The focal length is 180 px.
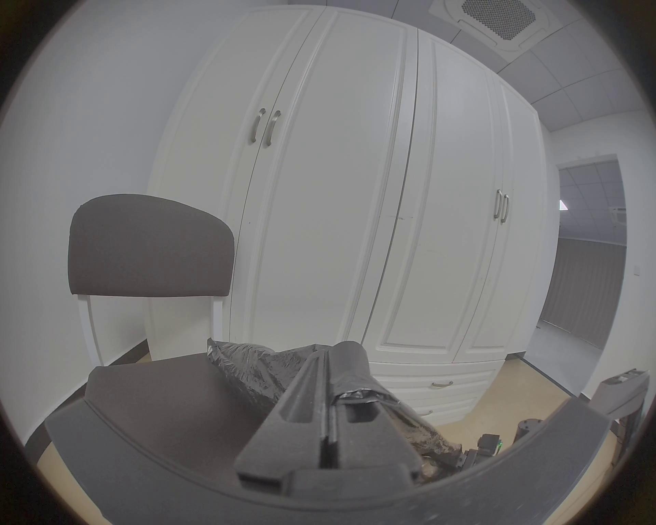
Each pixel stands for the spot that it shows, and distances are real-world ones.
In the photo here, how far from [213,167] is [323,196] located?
1.063 ft

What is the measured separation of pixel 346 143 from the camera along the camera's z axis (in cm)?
40.8

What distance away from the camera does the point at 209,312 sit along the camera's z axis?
0.47 metres

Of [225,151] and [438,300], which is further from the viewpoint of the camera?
[438,300]

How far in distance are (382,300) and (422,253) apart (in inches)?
6.94

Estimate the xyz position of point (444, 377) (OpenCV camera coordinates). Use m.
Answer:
(0.464, 0.447, 0.542)

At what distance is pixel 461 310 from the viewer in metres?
0.50

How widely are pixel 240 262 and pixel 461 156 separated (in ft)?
2.41

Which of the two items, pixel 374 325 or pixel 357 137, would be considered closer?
pixel 357 137

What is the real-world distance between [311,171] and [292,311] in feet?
1.23

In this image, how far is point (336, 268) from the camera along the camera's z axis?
1.511 feet

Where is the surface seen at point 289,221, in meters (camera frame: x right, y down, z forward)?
(-0.094, -0.106, 0.438)

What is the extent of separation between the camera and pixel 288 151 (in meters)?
0.41

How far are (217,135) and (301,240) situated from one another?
39.9cm

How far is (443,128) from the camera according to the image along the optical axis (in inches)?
15.77

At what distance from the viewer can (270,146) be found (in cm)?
40.3

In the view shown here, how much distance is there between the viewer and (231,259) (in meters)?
0.41

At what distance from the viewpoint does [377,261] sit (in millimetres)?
462

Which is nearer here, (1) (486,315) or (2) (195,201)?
(2) (195,201)

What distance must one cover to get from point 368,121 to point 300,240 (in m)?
0.38

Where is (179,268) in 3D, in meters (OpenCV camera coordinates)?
(-0.317, 0.011, 0.314)
